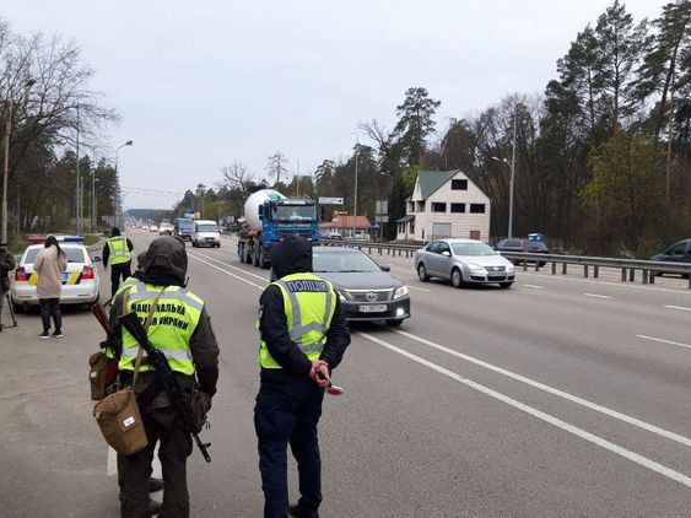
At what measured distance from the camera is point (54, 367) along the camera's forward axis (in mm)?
8896

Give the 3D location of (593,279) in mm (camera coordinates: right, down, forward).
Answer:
(9450, 774, 26315)

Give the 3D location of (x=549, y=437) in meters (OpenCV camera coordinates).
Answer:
(1.77, 1.55, 5.98)

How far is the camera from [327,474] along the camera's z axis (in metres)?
5.06

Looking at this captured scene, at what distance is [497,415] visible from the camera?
6687mm

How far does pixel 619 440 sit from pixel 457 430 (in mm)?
1367

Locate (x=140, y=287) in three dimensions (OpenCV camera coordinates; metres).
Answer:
(-1.23, 0.17, 4.02)

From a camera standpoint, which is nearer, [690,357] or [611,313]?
[690,357]

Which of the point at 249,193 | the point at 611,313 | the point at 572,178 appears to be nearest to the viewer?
the point at 611,313

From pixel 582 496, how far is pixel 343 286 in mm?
7868

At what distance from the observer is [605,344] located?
11018 millimetres

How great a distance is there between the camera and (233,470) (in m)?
5.16

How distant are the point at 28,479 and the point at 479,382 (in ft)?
16.7

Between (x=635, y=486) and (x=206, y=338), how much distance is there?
319 cm

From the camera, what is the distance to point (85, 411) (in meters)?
6.78

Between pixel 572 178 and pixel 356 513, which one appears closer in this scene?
pixel 356 513

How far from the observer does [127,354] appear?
392 centimetres

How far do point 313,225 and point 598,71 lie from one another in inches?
1597

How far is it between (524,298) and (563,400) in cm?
1106

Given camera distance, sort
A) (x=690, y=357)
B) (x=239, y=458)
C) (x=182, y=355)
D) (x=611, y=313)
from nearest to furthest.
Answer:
(x=182, y=355) → (x=239, y=458) → (x=690, y=357) → (x=611, y=313)

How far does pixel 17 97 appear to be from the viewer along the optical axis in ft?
119

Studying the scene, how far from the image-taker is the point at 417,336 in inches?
458
